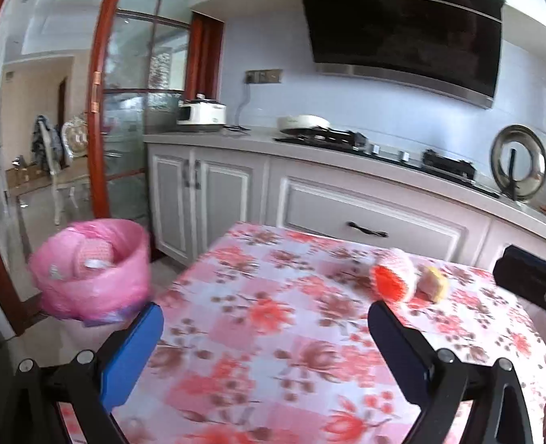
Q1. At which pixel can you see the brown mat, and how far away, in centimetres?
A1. The camera can't see the brown mat from here.

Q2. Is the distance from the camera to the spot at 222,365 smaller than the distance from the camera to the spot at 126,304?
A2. Yes

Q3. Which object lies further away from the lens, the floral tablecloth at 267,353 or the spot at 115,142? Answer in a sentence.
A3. The spot at 115,142 is the more distant one.

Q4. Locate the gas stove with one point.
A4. 403,157

